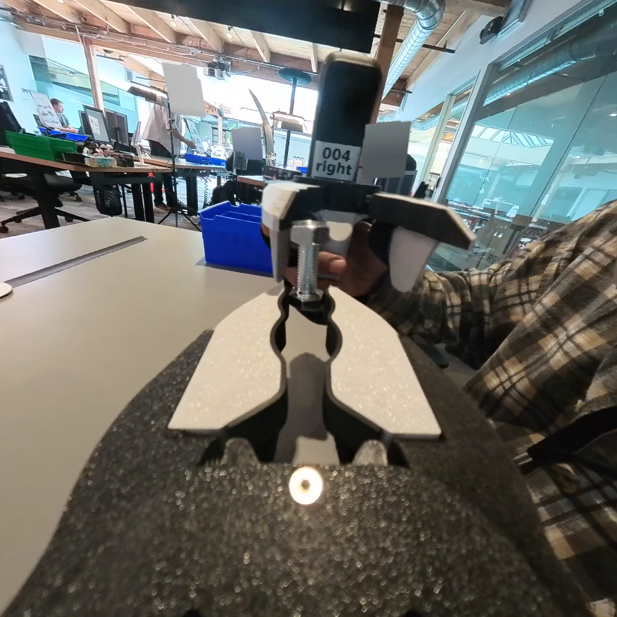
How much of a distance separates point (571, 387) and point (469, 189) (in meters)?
4.32

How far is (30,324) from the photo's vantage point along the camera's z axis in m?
0.30

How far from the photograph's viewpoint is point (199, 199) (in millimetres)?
4780

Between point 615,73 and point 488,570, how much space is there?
3796 millimetres

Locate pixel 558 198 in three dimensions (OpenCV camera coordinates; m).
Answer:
(2.398, -1.054, 2.487)

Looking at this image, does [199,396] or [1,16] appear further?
[1,16]

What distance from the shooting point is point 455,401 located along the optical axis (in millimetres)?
71

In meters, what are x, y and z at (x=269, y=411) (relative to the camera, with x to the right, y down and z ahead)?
(-0.010, 0.027, 0.068)

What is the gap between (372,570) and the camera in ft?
0.13

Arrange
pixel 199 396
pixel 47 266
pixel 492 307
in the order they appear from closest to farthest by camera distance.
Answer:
pixel 199 396, pixel 492 307, pixel 47 266

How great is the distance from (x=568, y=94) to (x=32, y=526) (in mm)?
4165

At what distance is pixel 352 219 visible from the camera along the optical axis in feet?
0.67

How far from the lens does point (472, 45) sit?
3.54 m

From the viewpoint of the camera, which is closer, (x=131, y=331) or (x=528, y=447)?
(x=528, y=447)

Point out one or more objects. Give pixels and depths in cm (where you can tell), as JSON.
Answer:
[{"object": "grey table", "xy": [100, 317], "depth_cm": 32.8}, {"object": "silver nut", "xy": [305, 293], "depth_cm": 12.6}, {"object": "silver hex-head bolt", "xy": [308, 260], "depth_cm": 11.8}, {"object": "blue bin", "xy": [233, 237], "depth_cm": 52.2}, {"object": "plaid sleeve", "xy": [500, 334]}]

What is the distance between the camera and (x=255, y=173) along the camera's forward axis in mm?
3469

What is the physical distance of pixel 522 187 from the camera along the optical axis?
2879 millimetres

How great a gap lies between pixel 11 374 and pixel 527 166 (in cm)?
408.6
